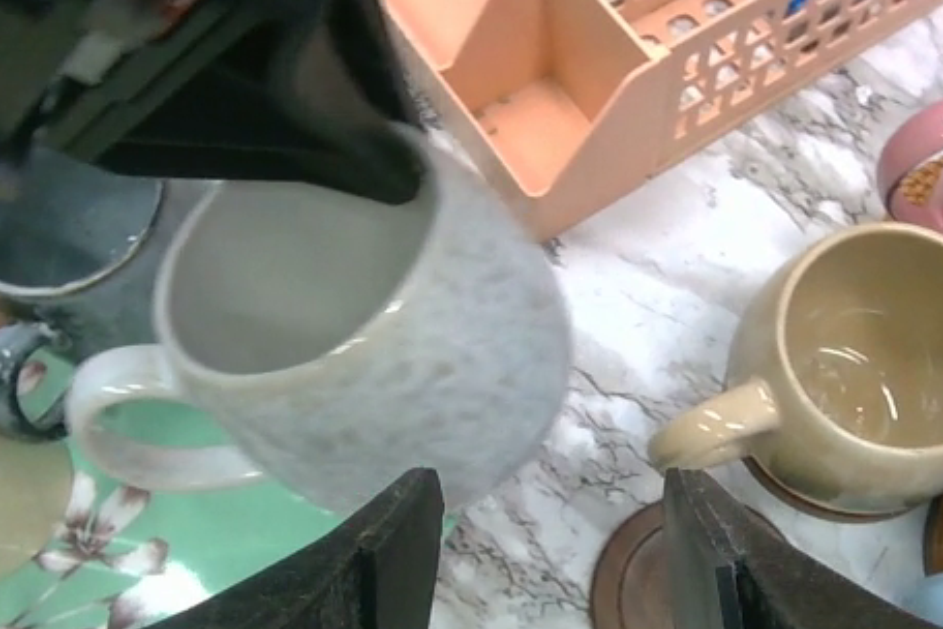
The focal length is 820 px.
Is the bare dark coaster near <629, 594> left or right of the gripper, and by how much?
Right by 2.4 centimeters
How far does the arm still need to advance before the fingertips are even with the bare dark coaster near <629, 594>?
~6.4 centimeters
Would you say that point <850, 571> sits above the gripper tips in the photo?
No
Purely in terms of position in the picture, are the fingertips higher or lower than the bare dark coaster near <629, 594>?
Higher
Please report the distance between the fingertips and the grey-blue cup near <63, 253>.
~30.0 centimeters
